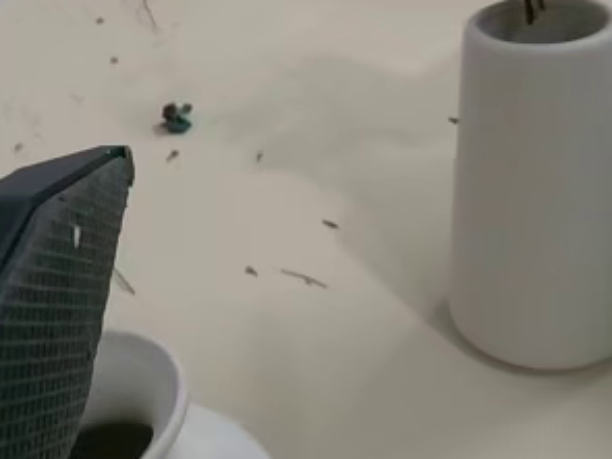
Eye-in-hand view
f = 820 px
Give me the range from the camera to point (312,289). No need to be exact. That's 387 mm.
So how far away from us is point (418,339) in this picture? No need to be exact. Maybe 352 mm.
I'd like the distance from the camera to point (588,343). No need to be exact. The camera is 313 mm from point (588,343).
In terms of distance to the camera, which is greater: point (463,325) or point (573,148)? Point (463,325) is the more distant one.
I want to know how far point (144,457) is from the camera. No need to be exact. It's about 169 mm away.
Work out how far point (608,11) is from the camera's viewpoint. No need to be exact. Around 282 mm.
Calculate the distance from point (608,11) to point (144,457). No need to be exact. They're about 218 mm apart.
